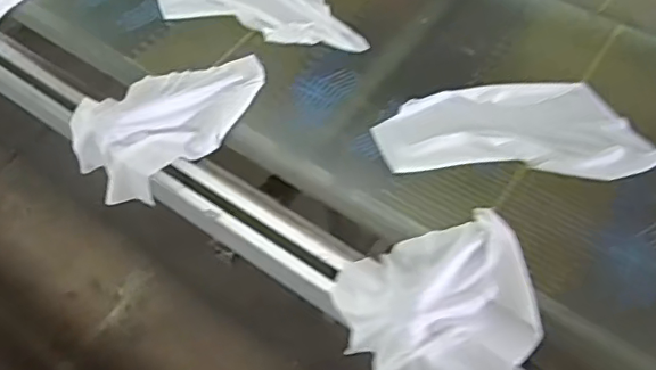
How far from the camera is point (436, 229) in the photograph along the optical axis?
868mm

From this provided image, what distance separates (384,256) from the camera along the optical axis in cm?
84.7

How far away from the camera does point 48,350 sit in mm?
1576

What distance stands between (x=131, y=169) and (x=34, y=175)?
1306mm

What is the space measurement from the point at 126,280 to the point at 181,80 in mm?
845

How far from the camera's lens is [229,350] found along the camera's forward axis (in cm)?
152.6

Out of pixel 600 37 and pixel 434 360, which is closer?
pixel 434 360

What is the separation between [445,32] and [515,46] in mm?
116

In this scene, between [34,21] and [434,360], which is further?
[34,21]

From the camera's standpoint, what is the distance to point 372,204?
0.90 meters

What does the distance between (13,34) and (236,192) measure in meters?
0.58

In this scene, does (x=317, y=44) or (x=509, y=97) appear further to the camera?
(x=317, y=44)

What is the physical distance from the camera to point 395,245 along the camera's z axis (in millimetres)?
856

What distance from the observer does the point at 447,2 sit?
1.11 metres

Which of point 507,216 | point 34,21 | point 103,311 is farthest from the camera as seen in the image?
point 103,311

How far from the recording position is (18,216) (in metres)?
1.74

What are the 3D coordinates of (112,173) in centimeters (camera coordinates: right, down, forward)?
(-31.6, -1.7, 93.6)

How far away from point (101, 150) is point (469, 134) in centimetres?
53.0

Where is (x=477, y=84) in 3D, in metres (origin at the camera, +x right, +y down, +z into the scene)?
(0.227, -0.152, 0.994)

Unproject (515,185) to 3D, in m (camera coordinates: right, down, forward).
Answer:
(0.258, 0.000, 0.904)

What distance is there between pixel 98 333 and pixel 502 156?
3.749ft

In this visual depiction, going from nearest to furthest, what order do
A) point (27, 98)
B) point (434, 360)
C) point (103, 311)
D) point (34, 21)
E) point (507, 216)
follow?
point (434, 360) < point (507, 216) < point (27, 98) < point (34, 21) < point (103, 311)

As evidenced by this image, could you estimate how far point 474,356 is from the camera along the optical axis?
0.74 metres
